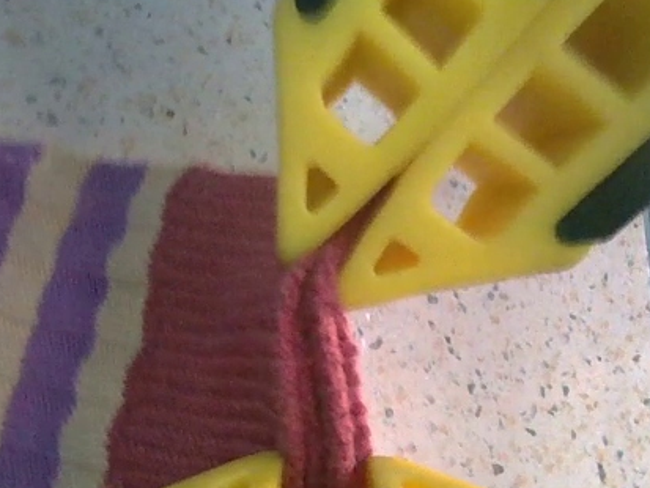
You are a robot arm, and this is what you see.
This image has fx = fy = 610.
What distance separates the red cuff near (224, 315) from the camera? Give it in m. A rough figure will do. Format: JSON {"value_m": 0.11}
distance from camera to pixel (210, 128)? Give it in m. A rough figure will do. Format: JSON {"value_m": 0.15}
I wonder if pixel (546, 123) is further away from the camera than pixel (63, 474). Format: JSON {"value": false}
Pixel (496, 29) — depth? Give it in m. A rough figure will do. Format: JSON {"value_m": 0.07}
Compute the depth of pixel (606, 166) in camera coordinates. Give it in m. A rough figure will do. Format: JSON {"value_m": 0.07}
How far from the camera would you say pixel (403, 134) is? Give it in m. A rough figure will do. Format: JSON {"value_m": 0.08}
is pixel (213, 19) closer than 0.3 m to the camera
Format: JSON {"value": true}
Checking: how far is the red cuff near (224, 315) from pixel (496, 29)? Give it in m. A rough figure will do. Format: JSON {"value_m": 0.07}
